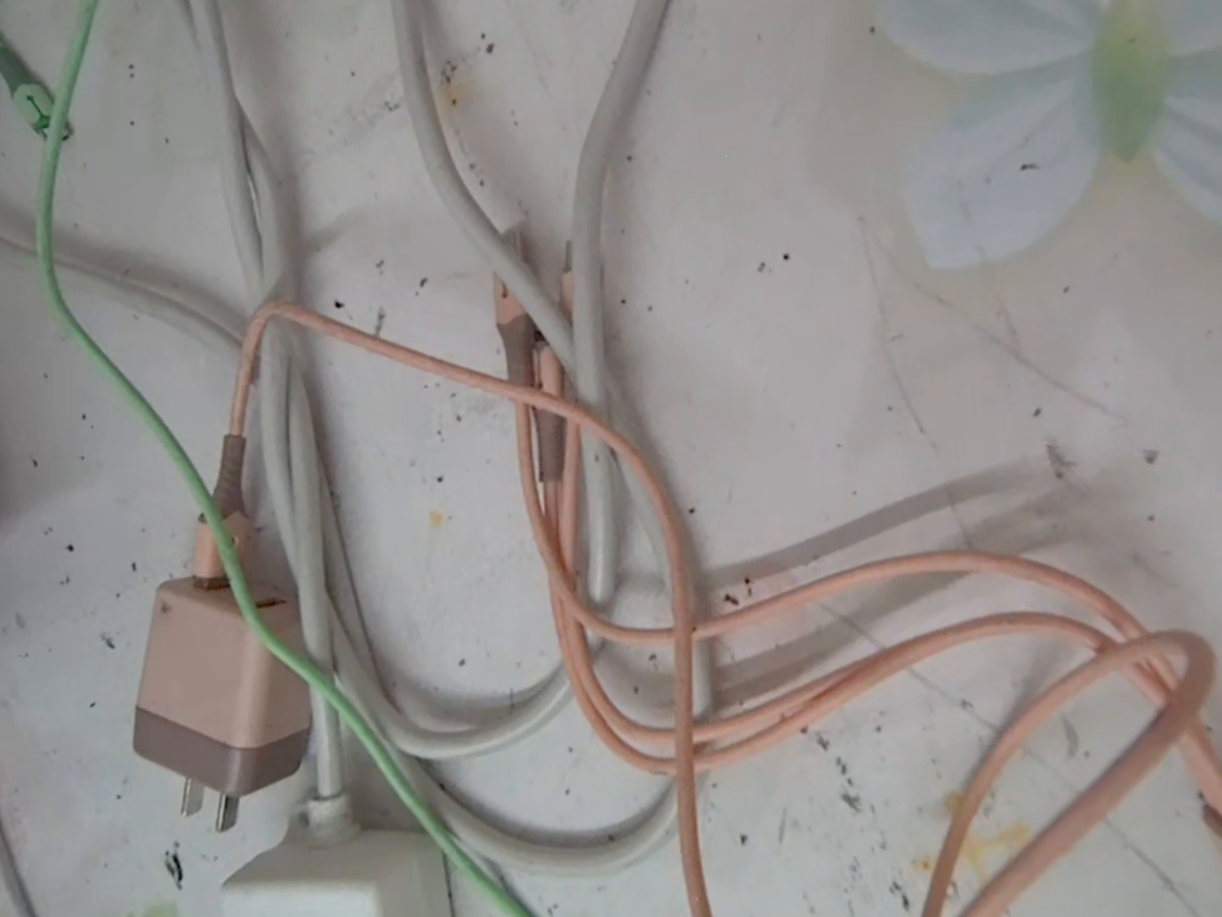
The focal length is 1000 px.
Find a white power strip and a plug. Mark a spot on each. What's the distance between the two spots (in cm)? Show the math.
White power strip: at (333, 914), depth ≈ 24.3 cm
Plug: at (224, 704), depth ≈ 26.0 cm
Difference across the image ≈ 5.5 cm
Depth difference = 26.0 - 24.3 = 1.7 cm
Distance = √(difference across the image² + depth difference²) = √(5.5² + 1.7²) = 5.8 cm
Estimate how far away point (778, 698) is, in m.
0.217
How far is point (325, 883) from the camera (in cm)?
24.6
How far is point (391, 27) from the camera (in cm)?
26.5
